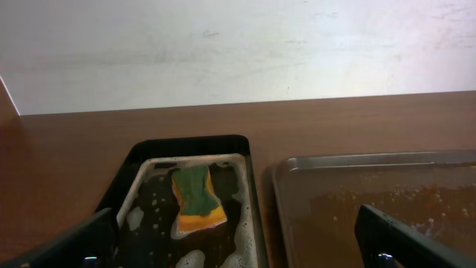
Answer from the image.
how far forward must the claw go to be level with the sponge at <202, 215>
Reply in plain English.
About 6.1 in, forward only.
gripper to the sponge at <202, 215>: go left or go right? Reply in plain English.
My answer: left.
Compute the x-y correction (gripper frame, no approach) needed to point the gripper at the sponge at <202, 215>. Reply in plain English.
You'd move 1.8 in to the left and 5.9 in down.
